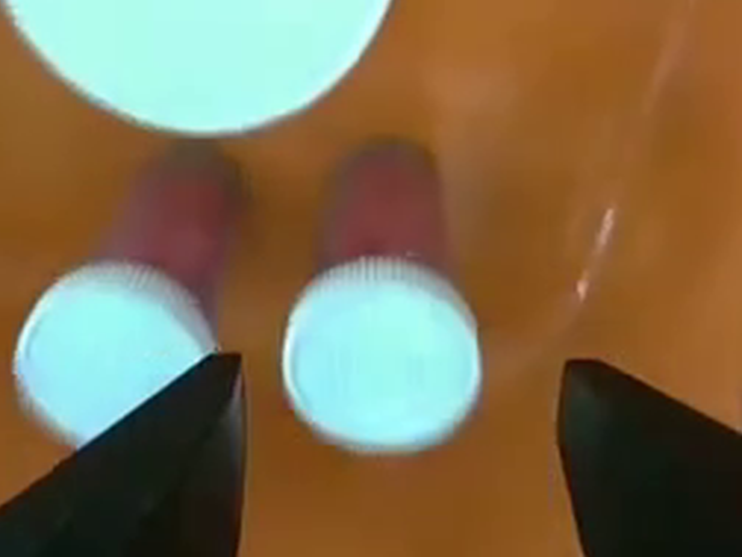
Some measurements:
<question>Measure the width of the small bottle at [381, 355] from the image. No need to be exact. Spell it out.</question>
<answer>Two centimetres</answer>
